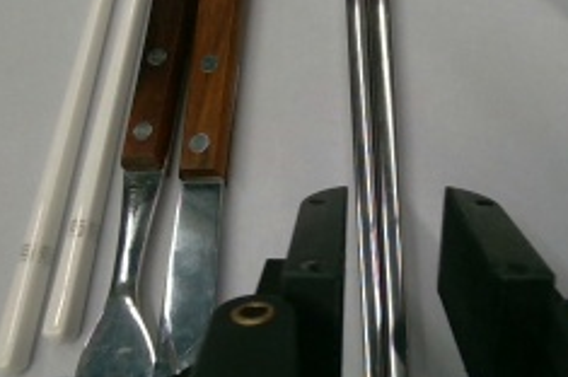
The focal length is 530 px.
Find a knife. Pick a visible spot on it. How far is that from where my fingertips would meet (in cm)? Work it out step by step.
Where the fingertips would meet: pixel (384, 221), depth ≈ 11.2 cm
Knife: pixel (192, 283), depth ≈ 14.0 cm
Forward = object depth - fingertip depth = 14.0 - 11.2 = 2.8 cm
Right of the fingertips ≈ -4.9 cm
Down from the fingertips ≈ 1.8 cm
Total distance = √(forward² + right² + down²) = √(2.8² + (-4.9)² + 1.8²) = 5.9 cm
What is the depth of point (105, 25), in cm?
18.6
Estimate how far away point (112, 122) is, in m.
0.167
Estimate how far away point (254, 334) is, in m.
0.065
